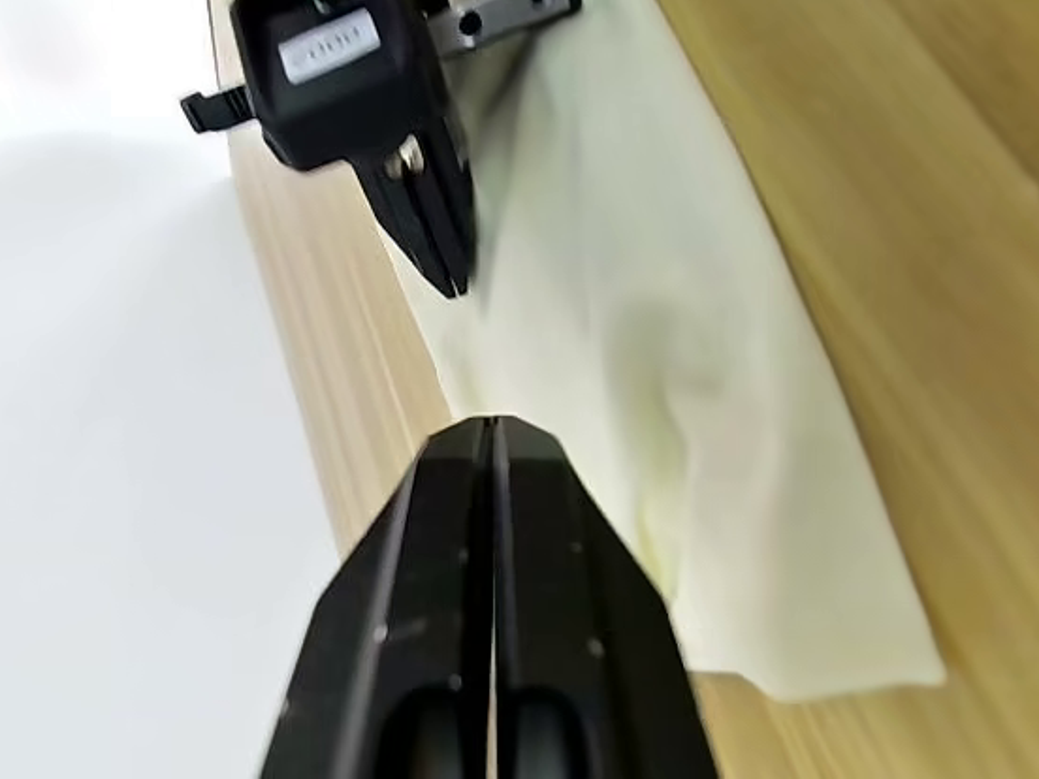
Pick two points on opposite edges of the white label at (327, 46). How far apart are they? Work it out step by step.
Physical size ≈ 2.7 cm
Edge pixels: (284, 65), (372, 28)
Size in pixels = √((372 - 284)² + (65 - 28)²) = 95 px
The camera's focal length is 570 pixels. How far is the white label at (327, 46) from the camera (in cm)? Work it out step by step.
Depth = focal length × physical size / size in pixels = 570 × 2.7 / 95 = 16.2 cm
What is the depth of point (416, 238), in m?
0.230
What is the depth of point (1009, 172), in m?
0.093
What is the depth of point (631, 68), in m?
0.154
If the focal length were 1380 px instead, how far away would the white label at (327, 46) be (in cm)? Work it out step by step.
Depth = focal length × physical size / size in pixels = 1380 × 2.7 / 95 = 39.2 cm
